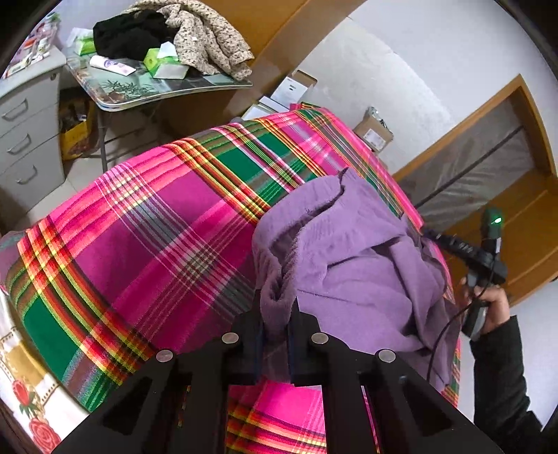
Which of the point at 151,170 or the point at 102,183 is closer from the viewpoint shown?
the point at 102,183

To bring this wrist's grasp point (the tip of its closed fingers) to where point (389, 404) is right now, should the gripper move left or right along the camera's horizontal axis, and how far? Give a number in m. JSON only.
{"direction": "right", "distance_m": 0.034}

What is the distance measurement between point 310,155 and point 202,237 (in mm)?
221

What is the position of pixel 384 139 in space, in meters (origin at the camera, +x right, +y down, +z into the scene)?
(0.627, -0.592, 1.054)

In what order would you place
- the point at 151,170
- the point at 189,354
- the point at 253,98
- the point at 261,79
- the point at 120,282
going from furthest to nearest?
the point at 253,98 > the point at 261,79 > the point at 151,170 > the point at 120,282 > the point at 189,354

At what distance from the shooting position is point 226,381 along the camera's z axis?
0.197ft

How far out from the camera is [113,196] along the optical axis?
0.108 m

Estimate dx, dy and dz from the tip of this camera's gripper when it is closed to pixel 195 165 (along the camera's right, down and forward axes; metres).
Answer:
(-0.067, -0.096, 0.031)

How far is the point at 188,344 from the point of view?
0.100m

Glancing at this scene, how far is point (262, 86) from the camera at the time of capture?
3.143 feet

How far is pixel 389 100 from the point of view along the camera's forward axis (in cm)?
98.0

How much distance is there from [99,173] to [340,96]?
4.601 feet

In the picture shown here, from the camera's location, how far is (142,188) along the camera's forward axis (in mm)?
124

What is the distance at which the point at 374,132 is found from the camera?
1049 mm

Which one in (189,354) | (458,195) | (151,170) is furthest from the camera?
(458,195)

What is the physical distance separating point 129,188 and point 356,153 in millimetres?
479

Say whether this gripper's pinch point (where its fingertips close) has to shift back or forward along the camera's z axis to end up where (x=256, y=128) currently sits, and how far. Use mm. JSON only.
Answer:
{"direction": "forward", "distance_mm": 115}

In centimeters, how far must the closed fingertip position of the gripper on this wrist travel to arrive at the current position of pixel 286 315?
3.7

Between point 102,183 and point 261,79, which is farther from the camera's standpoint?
point 261,79

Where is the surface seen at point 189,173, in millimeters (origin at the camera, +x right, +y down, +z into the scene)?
(-70, -53, 154)

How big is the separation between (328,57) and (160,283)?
1466mm

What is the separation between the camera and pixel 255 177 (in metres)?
0.199

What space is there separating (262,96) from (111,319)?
135.1cm

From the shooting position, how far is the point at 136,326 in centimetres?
8.7

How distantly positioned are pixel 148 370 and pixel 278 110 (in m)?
1.323

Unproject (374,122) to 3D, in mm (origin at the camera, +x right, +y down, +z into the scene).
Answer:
(562, -688, 1025)

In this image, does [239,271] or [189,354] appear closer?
[189,354]
